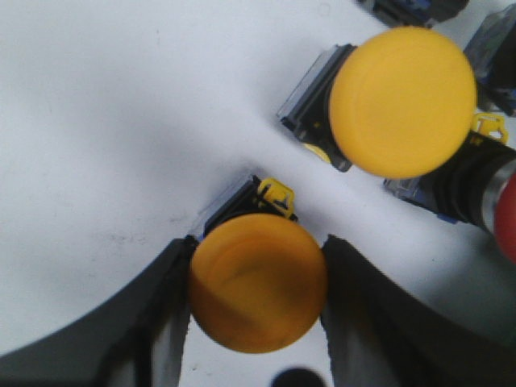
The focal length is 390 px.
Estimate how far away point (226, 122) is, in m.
0.170
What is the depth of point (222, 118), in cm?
16.9
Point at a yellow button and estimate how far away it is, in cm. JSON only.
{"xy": [404, 94], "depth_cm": 10.0}
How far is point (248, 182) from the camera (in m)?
0.154
